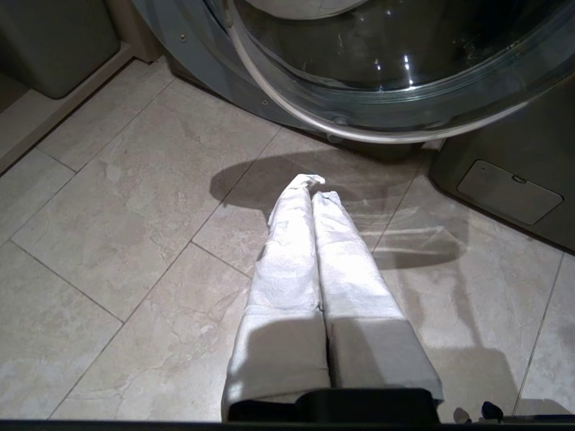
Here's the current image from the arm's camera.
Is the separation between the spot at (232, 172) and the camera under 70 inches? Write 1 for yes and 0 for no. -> 1
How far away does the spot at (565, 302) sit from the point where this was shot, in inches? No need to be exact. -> 31 inches.
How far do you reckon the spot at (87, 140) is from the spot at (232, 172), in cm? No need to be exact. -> 37 centimeters.
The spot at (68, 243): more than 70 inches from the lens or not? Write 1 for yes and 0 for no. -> 0
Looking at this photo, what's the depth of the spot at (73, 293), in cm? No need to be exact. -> 76 centimeters.
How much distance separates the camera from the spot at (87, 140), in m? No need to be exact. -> 0.94 meters.
